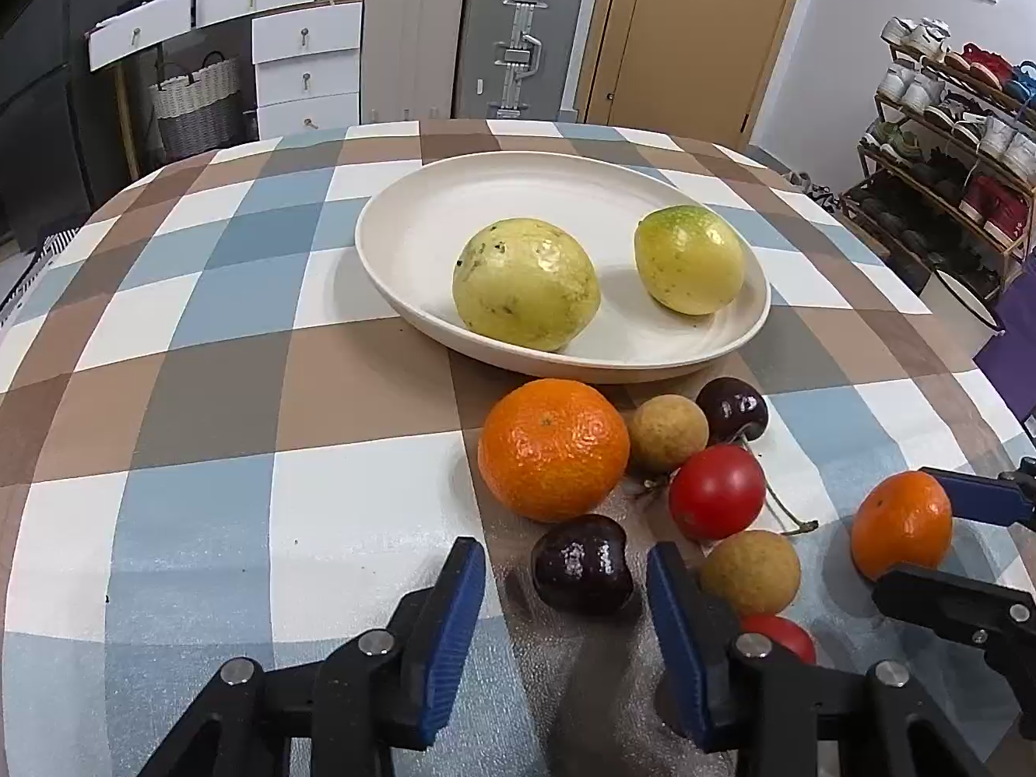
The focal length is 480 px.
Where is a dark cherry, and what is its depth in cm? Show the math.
Pixel: (582, 564)
Edge pixels: (571, 520), (591, 617)
Apparent span = √((591 - 571)² + (617 - 520)²) = 99 px
Real span ≈ 2.5 cm
Distance from the camera = focal length · real span / apparent span = 480 · 2.5 / 99 = 12.1 cm
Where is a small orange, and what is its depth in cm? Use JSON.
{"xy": [901, 525], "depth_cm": 12.8}
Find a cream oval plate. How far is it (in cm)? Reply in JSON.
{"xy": [423, 229], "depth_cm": 22.1}
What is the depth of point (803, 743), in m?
0.050
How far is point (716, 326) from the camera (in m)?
0.208
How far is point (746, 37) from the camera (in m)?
1.780
